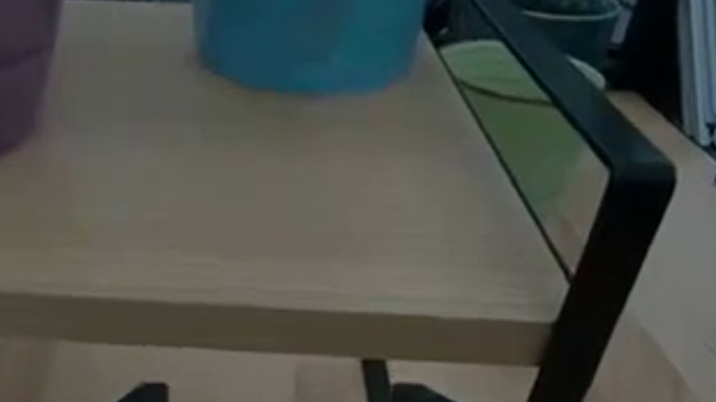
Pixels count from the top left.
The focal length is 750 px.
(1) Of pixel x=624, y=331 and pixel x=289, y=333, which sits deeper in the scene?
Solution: pixel x=624, y=331
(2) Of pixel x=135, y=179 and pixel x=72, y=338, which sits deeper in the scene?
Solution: pixel x=135, y=179
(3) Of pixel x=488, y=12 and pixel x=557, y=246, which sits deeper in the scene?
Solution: pixel x=488, y=12
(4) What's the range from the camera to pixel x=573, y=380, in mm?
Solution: 154
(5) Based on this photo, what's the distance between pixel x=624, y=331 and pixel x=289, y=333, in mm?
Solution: 300
